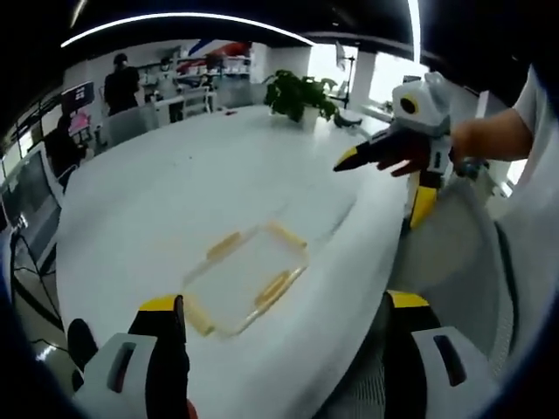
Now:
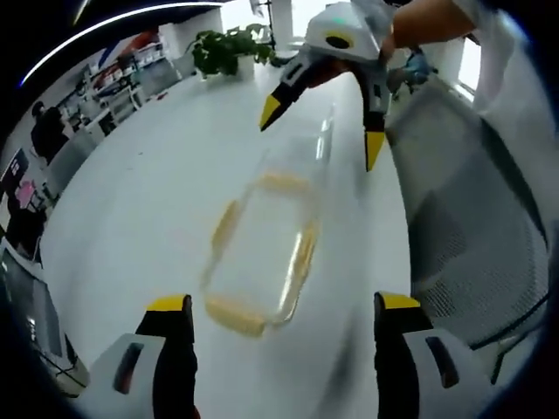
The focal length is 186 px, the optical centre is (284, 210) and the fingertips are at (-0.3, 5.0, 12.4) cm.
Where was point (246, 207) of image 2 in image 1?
[248, 241]
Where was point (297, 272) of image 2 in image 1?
[256, 306]
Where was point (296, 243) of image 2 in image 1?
[266, 285]
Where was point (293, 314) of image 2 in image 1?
[238, 333]
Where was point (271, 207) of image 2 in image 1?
[265, 250]
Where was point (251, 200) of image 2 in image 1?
[255, 237]
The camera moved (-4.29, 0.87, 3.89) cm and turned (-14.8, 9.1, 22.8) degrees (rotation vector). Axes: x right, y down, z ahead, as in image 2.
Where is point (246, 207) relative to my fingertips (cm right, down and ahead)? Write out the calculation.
Same point in image 1: (248, 241)
Lens distortion: small
With the camera's turn undone = (248, 241) rotated by (14.8, -9.1, -22.8) degrees = (224, 212)
Shift in x = 224 - 246 = -22 px
Pixels from centre = 224 - 284 = -60 px
Depth = (focal length * move right - pixels from centre * move ahead) / shift = (186 * (-4.29) - (-60) * 3.89) / (-22) = (-797.94 - (-233.4)) / (-22) = -564.54 / (-22) = 25.7 cm
Right of the camera = (x - centre x) * depth / focal length = (246 - 284) * 25.7 / 186 = -5.3 cm
Down from the camera = (y - centre y) * depth / focal length = (207 - 210) * 25.7 / 186 = -0.4 cm
Offset = (right, down, depth) - fingertips = (-5.3, -0.4, 25.7) - (-0.3, 5.0, 12.4) = (-5.0, -5.4, 13.3) cm
If I closed now, would that point be between the fingertips? no
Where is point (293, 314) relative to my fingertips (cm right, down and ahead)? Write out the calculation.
Same point in image 1: (238, 333)
Lens distortion: significant, but it mostly cancels in the depth
With the camera's turn undone = (238, 333) rotated by (14.8, -9.1, -22.8) degrees = (252, 289)
Shift in x = 252 - 293 = -41 px
Pixels from centre = 252 - 284 = -32 px
Depth = (focal length * move right - pixels from centre * move ahead) / shift = (186 * (-4.29) - (-32) * 3.89) / (-41) = (-797.94 - (-124.48)) / (-41) = -673.46 / (-41) = 16.4 cm
Right of the camera: about 0.9 cm
Down from the camera: about 10.4 cm
Offset = (right, down, depth) - fingertips = (0.9, 10.4, 16.4) - (-0.3, 5.0, 12.4) = (1.2, 5.4, 4.0) cm
If I closed now, would that point be between the fingertips? no
